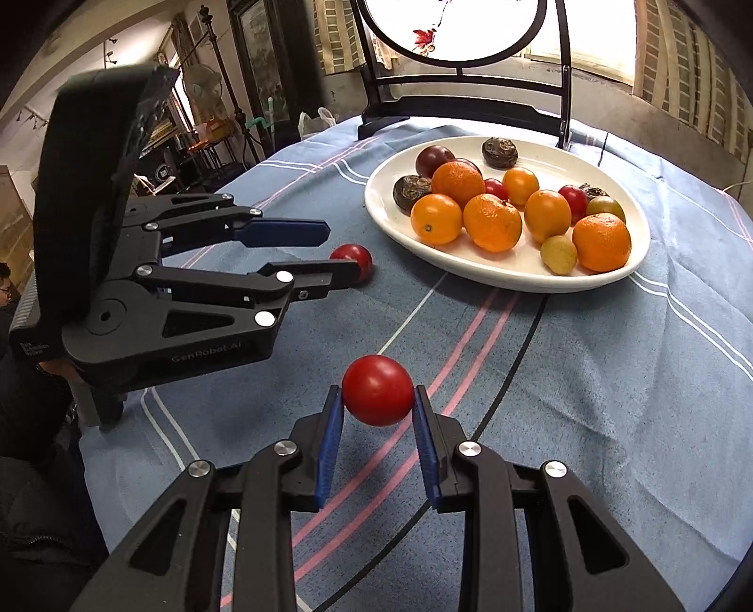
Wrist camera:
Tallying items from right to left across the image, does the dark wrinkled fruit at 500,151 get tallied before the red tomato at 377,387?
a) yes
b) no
a)
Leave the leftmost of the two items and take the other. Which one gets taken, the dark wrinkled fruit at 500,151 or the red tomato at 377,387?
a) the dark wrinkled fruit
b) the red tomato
a)
